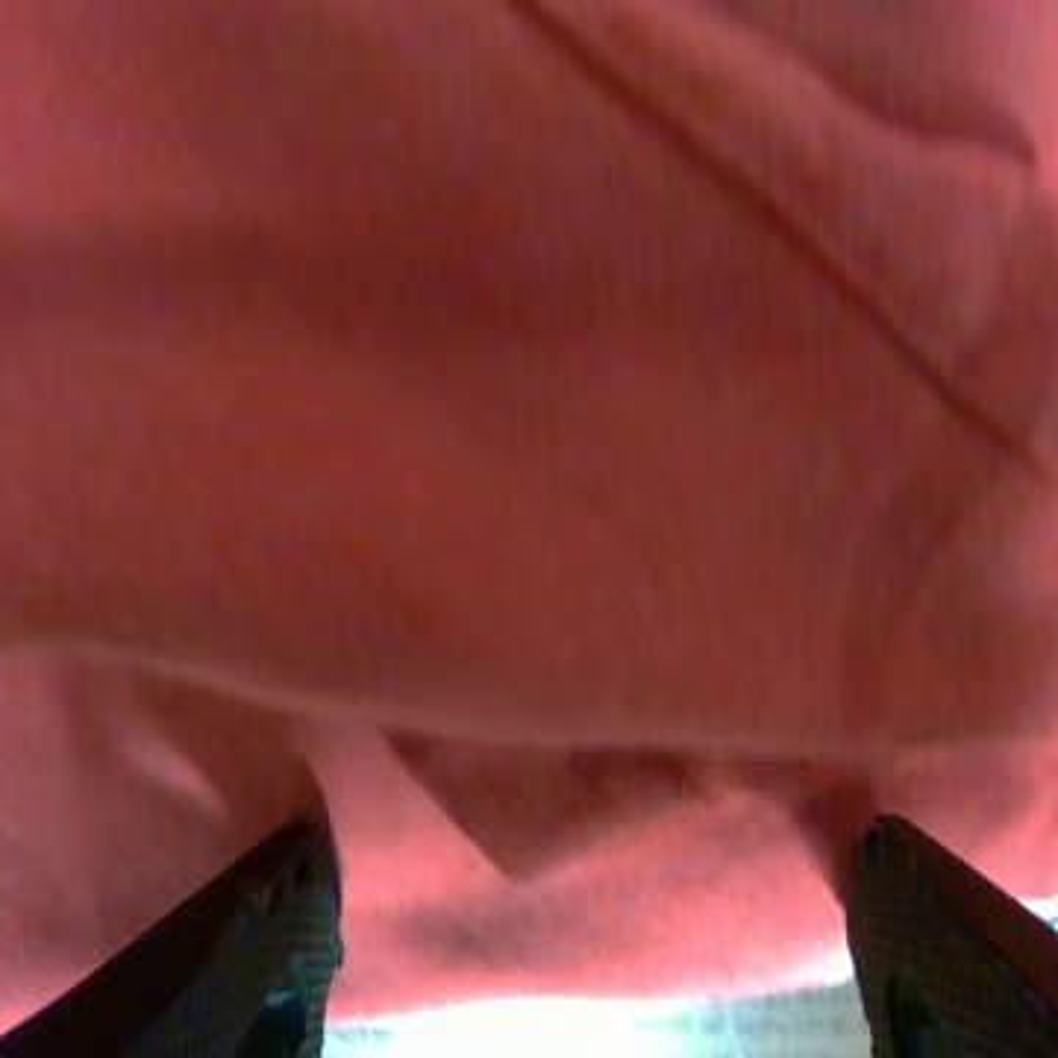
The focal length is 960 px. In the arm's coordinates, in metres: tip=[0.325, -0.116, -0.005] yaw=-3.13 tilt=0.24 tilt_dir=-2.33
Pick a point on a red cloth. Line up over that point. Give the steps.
Red cloth: pixel (501, 412)
Where the gripper would land: (583, 857)
Offset right in the image: about -0.007 m
Offset up in the image: about 0.045 m
Image right, in the arm's axes = (cos(yaw), sin(yaw)) = (cos(-3.13), sin(-3.13)) = (-1.000, -0.012)
Image up, in the arm's axes = (-sin(yaw), cos(yaw)) = (0.012, -1.000)
Move = offset right * image right + offset up * image up = -0.007 * (-1.000, -0.012) + 0.045 * (0.012, -1.000) = (0.008, -0.045) m
Goal = tip + move = (0.325, -0.116) + (0.008, -0.045) = (0.333, -0.161) m
Length of the move = sqrt(0.008^2 + (-0.045)^2) = 0.046 m
Lined up to begin with (within 0.02 m)? 0.046 >= 0.02, so no
